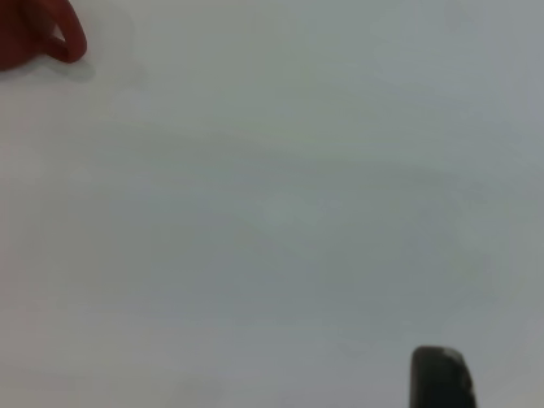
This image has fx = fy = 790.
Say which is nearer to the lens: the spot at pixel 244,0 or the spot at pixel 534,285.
the spot at pixel 534,285
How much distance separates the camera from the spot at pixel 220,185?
52.7 centimeters
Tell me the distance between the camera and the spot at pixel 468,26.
59.8 centimeters
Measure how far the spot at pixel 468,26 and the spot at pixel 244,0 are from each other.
17.2 centimeters
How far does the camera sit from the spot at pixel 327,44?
58.5 centimeters
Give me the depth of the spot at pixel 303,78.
57.0 centimeters
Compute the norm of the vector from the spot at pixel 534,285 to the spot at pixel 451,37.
20.4 centimeters
